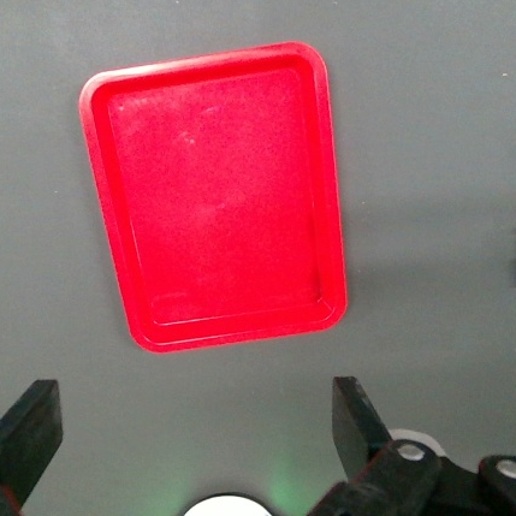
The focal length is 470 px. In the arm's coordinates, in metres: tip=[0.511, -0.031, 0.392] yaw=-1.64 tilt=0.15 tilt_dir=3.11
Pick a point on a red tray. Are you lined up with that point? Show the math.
Red tray: at (218, 196)
Spot straight below the gripper: (216, 204)
Gap right in the image ≈ 0.002 m
Gap up in the image ≈ 0.009 m
Image right, in the arm's axes = (cos(yaw), sin(yaw)) = (cos(-1.64), sin(-1.64)) = (-0.069, -0.998)
Image up, in the arm's axes = (-sin(yaw), cos(yaw)) = (0.998, -0.069)
Move = gap right × image right + gap up × image up = 0.002 × (-0.069, -0.998) + 0.009 × (0.998, -0.069) = (0.009, -0.003) m
Target = tip + move = (0.511, -0.031) + (0.009, -0.003) = (0.520, -0.034) m
Distance to move = √(0.009² + (-0.003)²) = 0.009 m
Lined up (within 0.02 m)? 0.009 < 0.02, so yes
